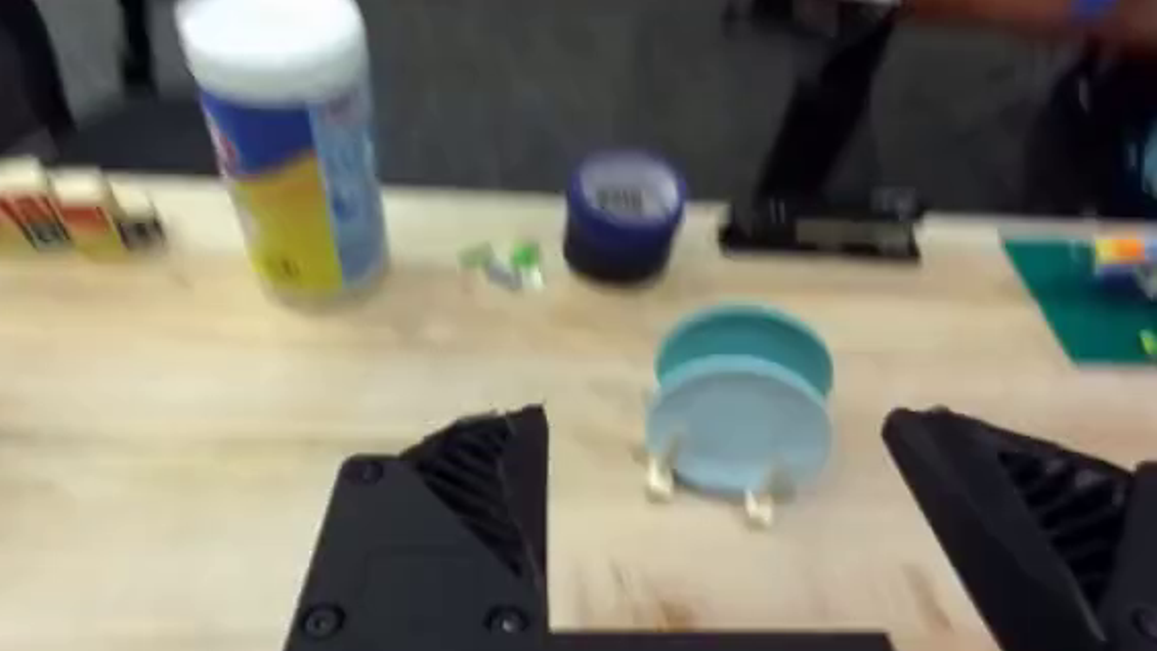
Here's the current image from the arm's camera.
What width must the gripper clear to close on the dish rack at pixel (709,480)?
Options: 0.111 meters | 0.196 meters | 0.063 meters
0.111 meters
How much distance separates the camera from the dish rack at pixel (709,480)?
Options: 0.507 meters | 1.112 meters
0.507 meters
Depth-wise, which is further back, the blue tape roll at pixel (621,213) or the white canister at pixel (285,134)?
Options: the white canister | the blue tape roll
the blue tape roll
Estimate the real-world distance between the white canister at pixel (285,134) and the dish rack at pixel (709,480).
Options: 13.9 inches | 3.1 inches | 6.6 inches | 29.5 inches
13.9 inches
